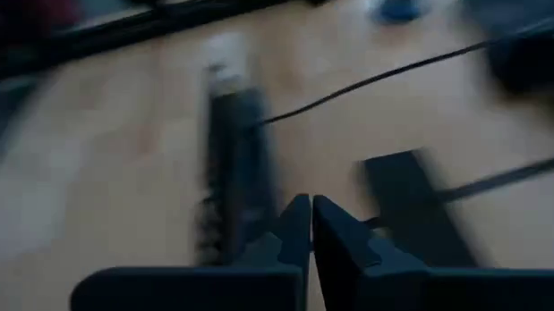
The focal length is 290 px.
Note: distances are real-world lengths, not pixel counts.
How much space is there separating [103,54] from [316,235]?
1.776 feet

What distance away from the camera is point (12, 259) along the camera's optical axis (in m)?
0.246

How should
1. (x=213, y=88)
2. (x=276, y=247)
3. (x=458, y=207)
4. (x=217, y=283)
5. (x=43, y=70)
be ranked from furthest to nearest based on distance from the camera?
(x=43, y=70) → (x=213, y=88) → (x=458, y=207) → (x=276, y=247) → (x=217, y=283)

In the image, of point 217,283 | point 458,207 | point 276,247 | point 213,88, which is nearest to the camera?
point 217,283

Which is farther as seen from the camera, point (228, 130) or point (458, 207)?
point (228, 130)

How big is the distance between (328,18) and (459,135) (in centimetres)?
27.6

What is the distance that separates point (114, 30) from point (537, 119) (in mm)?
598

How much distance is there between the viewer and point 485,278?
0.116 ft

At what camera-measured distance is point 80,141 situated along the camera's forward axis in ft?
1.116

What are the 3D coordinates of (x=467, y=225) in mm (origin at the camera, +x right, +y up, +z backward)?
(134, -49, -200)

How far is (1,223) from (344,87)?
0.364 m

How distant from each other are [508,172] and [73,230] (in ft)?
1.204

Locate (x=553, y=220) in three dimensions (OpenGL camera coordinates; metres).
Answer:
(0.188, -0.044, -0.193)

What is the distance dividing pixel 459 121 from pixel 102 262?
33.6cm

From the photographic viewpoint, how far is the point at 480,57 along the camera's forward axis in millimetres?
333

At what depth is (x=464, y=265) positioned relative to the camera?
0.178m

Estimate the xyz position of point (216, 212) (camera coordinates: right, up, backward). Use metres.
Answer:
(-0.049, -0.046, -0.236)

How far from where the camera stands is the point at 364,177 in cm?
24.0

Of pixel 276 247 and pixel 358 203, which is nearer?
pixel 276 247

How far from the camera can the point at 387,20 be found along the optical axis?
396 mm

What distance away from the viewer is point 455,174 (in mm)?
232

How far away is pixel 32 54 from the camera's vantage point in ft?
1.575
